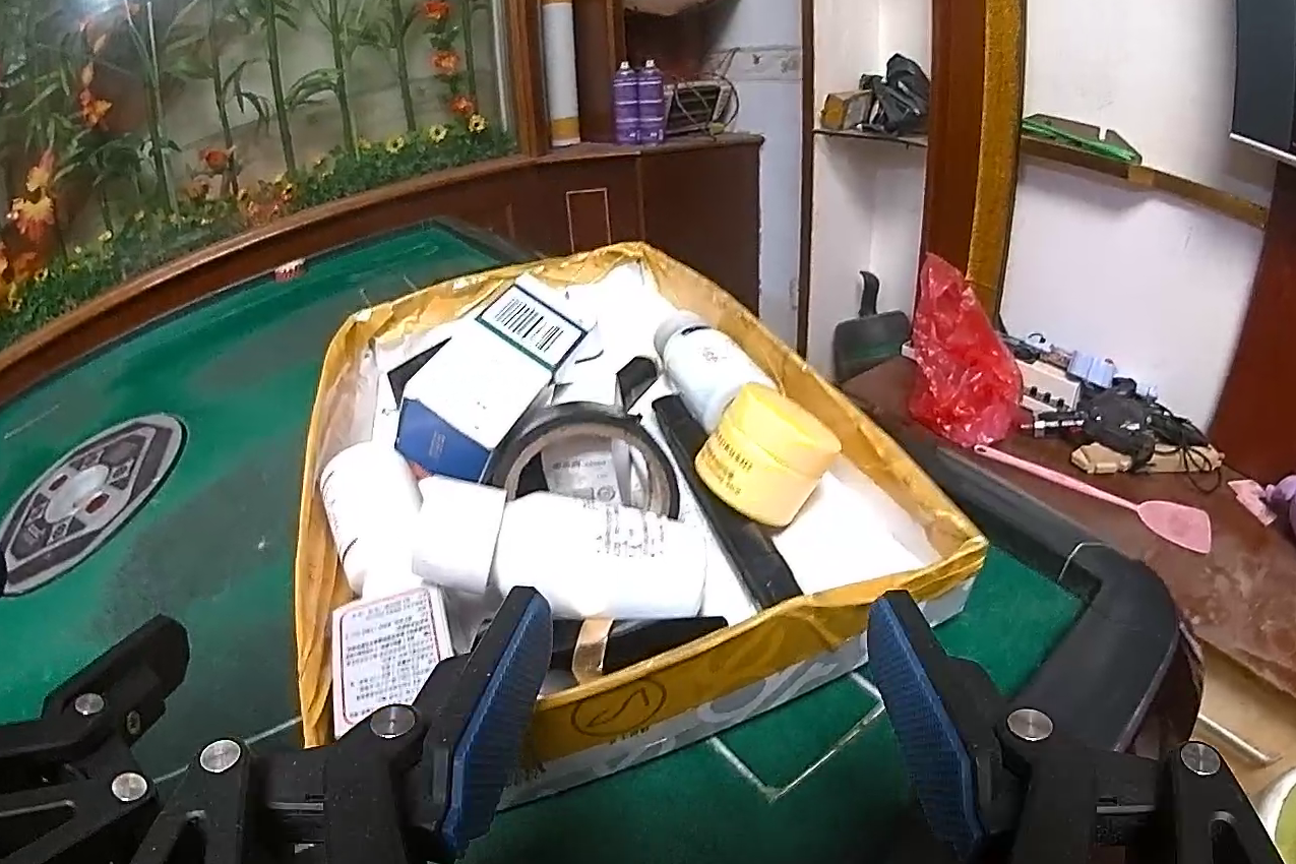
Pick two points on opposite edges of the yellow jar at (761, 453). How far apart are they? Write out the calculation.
Real size ≈ 3.9 cm
Endpoints: (717, 424), (813, 488)
Size in pixels = √((813 − 717)² + (488 − 424)²) = 115 px
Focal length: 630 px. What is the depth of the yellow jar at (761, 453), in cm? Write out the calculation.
Distance from the camera = focal length × real size ÷ size in pixels = 630 × 3.9 ÷ 115 = 21.4 cm
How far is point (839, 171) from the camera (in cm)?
125.2
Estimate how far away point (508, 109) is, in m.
1.350
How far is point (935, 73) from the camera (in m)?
0.975
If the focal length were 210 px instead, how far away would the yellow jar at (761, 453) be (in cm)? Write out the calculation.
Distance from the camera = focal length × real size ÷ size in pixels = 210 × 3.9 ÷ 115 = 7.1 cm
